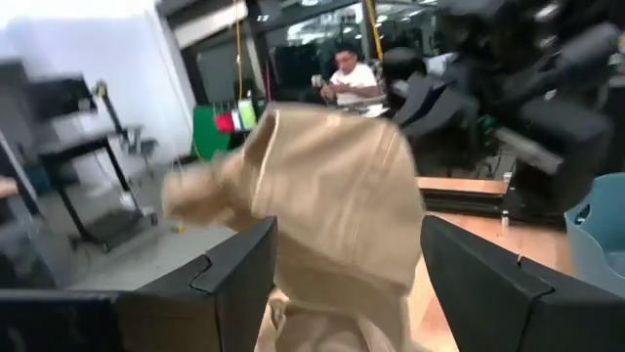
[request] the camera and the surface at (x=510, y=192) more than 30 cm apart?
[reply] yep
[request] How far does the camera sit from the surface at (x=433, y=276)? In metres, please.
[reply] ~0.097 m
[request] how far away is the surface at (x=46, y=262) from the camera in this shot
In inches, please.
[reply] ~105.9 in
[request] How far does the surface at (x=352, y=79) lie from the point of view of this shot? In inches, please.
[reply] ~120.6 in
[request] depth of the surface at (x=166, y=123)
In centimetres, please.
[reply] ~472.3 cm
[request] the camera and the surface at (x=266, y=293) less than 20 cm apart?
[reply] yep
